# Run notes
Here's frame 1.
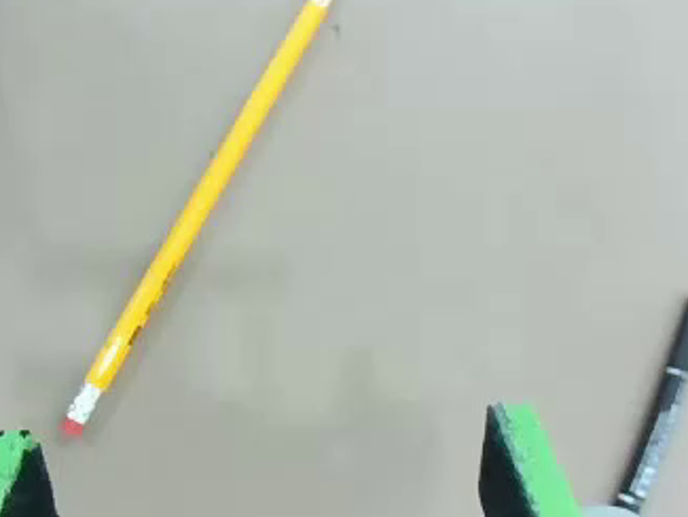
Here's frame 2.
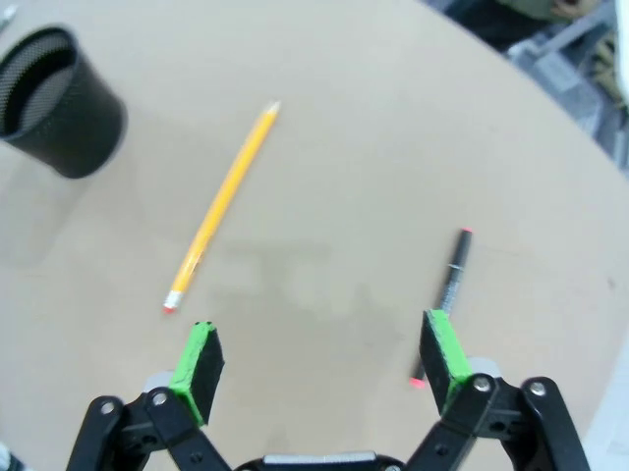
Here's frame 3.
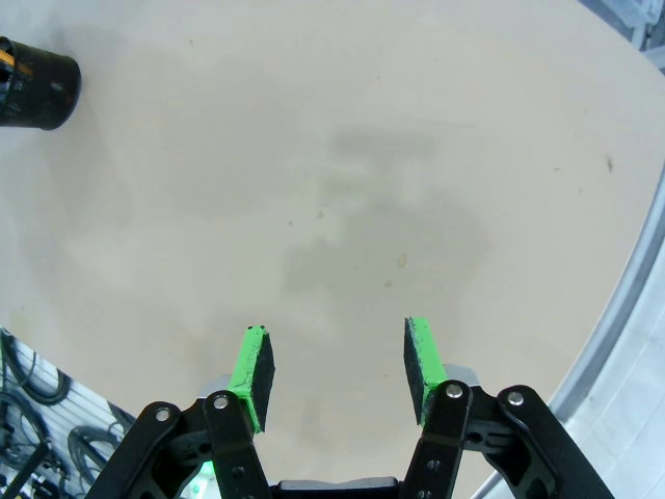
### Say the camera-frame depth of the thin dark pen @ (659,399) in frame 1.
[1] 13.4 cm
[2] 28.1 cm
2

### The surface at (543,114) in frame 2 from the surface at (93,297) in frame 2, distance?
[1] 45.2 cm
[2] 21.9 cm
1

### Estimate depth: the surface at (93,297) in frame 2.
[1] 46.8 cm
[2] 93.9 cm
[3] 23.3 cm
3

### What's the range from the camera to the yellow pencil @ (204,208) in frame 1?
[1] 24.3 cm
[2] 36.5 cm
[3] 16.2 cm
1

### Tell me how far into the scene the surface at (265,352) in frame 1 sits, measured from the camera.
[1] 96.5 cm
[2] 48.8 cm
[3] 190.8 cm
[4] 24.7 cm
4

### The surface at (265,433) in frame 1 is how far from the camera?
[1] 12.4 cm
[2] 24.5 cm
2

